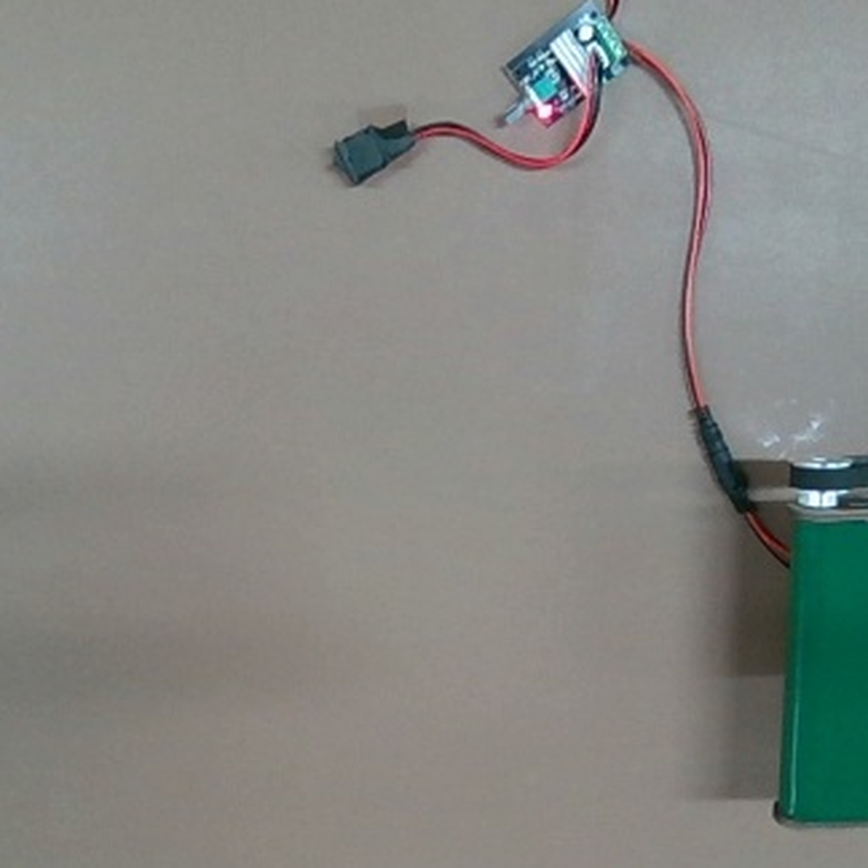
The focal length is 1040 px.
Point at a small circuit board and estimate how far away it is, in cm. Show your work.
Position in the image: (553, 70)
Endpoints: (506, 110), (614, 27)
Apparent span = sqrt((614 - 506)^2 + (110 - 27)^2) = 136 px
Actual span: about 6.2 cm
Distance = focal length * actual span / apparent span = 1040 * 6.2 / 136 = 47.4 cm
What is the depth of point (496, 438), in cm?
53.4
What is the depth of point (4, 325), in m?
0.52
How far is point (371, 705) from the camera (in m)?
0.56
